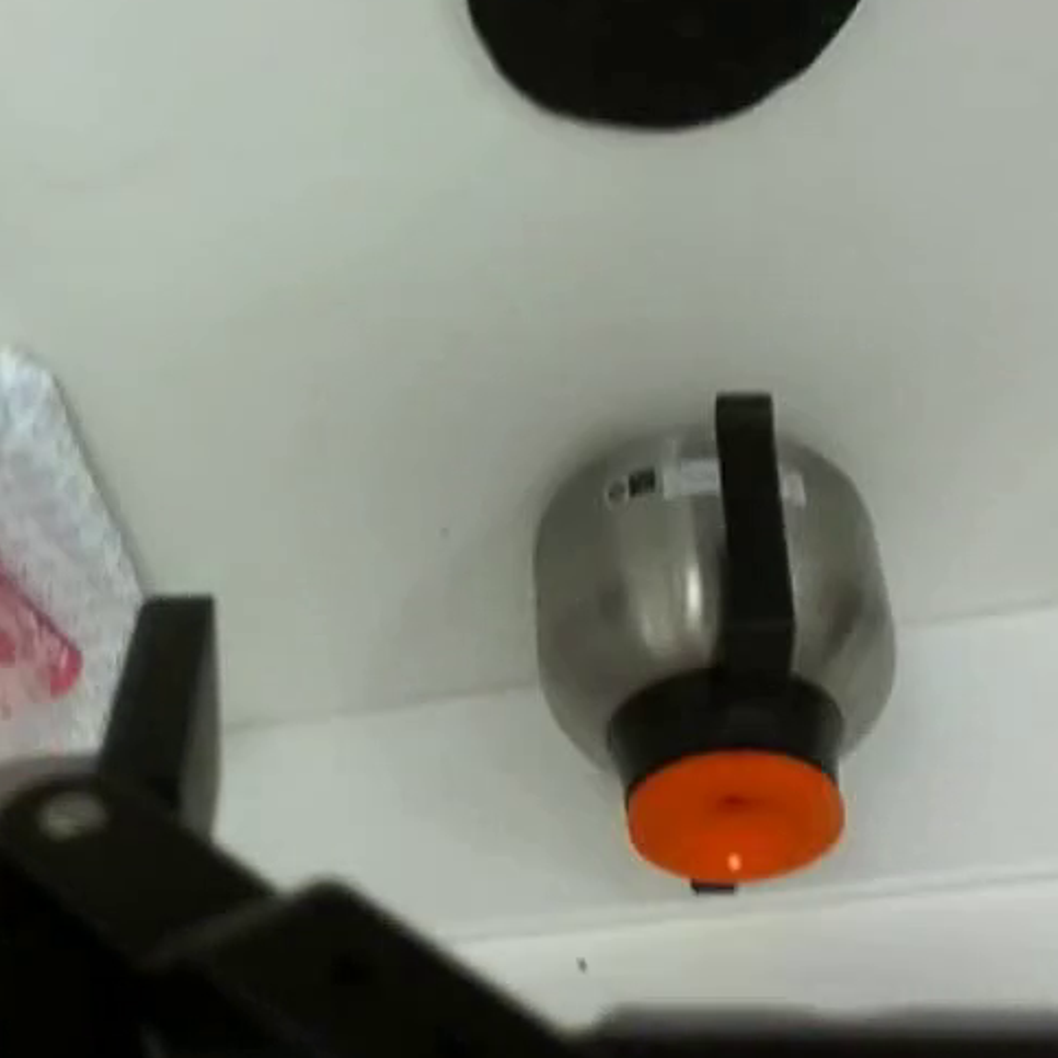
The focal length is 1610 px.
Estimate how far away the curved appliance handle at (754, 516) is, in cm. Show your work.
Physical size: about 12.1 cm
Edges: (752, 394), (757, 683)
Apparent size = sqrt((757 - 752)^2 + (683 - 394)^2) = 289 px
Distance = focal length * physical size / apparent size = 1610 * 12.1 / 289 = 67.4 cm
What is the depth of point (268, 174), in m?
0.69
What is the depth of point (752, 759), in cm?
66.9
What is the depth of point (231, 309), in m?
0.74
